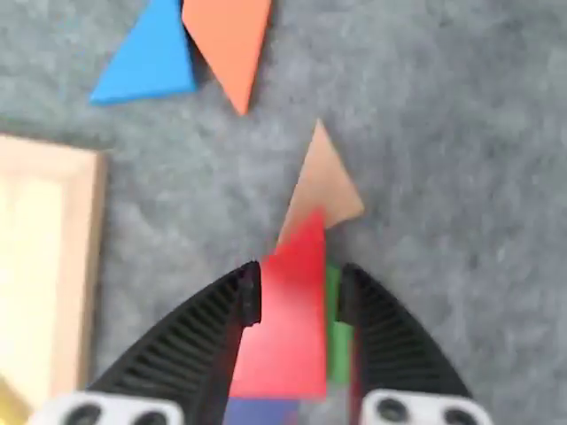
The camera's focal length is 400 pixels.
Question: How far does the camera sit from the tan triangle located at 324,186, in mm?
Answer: 141 mm

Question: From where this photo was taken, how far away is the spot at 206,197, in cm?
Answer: 14.8 cm

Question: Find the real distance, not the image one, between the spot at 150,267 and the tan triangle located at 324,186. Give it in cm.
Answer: 7.3 cm

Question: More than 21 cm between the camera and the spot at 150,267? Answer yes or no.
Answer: no

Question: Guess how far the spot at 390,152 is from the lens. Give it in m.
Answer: 0.146 m

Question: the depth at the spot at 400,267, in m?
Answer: 0.155 m

